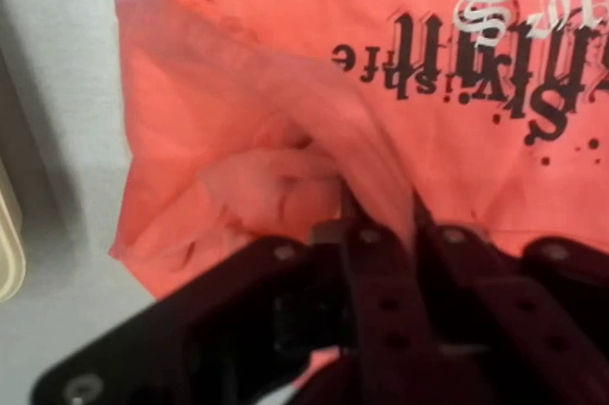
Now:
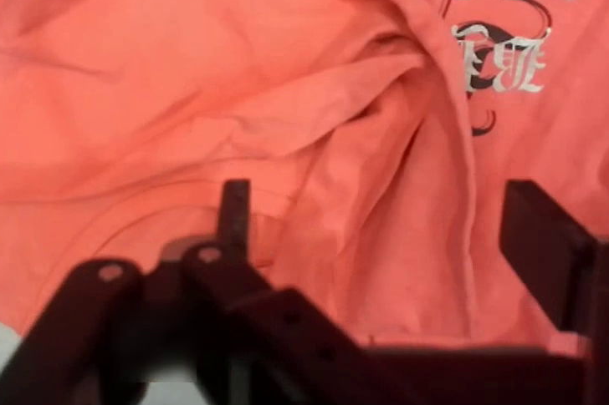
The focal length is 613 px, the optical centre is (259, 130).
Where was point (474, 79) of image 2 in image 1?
out of view
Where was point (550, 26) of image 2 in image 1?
out of view
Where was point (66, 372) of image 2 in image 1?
on the gripper
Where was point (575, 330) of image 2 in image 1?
on the gripper
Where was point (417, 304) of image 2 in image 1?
out of view
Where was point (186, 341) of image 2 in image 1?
on the gripper
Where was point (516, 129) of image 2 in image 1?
out of view
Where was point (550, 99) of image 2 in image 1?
out of view
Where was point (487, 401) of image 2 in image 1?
on the gripper
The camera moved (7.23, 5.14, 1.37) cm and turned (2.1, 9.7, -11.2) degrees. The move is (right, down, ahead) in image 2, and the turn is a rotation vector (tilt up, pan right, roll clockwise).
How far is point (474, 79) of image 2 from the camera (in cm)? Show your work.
Same point in image 1: out of view, so can't triangulate
Depth ≈ 28.6 cm
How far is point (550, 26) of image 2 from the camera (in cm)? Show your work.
Same point in image 1: out of view, so can't triangulate
Depth ≈ 27.9 cm
